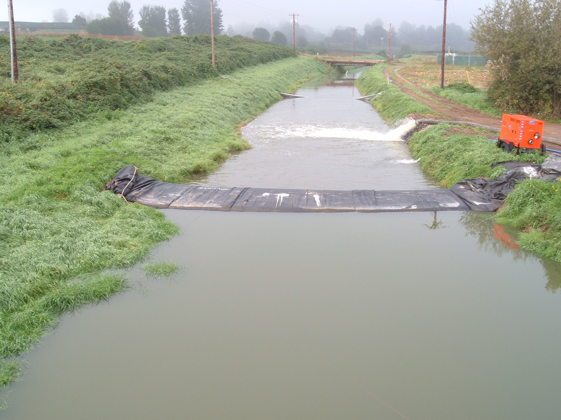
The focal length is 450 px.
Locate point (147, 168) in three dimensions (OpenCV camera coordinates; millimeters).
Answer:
(-3366, -1065, 11523)

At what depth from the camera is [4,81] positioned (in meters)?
16.5

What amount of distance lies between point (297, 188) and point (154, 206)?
3544 mm

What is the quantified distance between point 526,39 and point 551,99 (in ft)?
8.28

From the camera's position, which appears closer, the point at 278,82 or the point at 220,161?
the point at 220,161

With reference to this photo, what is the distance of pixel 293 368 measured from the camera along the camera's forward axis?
196 inches

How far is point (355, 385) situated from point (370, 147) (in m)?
12.5

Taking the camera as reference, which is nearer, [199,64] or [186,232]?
[186,232]

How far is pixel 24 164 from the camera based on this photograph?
10.8m

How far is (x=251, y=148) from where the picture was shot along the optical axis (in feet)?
53.0

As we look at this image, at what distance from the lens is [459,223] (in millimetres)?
9289

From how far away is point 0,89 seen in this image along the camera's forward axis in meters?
14.8

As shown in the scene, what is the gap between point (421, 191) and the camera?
10508 millimetres

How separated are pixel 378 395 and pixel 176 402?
2045mm

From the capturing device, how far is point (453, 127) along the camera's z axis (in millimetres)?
15438

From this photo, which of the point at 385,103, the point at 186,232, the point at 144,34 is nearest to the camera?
the point at 186,232

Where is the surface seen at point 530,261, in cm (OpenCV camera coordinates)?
(424, 88, 770)

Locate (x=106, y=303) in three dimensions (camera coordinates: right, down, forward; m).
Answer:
(-2.43, 1.31, 6.33)

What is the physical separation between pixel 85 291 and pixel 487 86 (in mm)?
19708

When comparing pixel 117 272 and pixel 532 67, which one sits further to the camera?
pixel 532 67

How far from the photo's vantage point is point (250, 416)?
14.4 ft

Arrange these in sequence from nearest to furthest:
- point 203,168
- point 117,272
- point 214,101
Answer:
point 117,272, point 203,168, point 214,101

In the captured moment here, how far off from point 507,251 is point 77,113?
539 inches
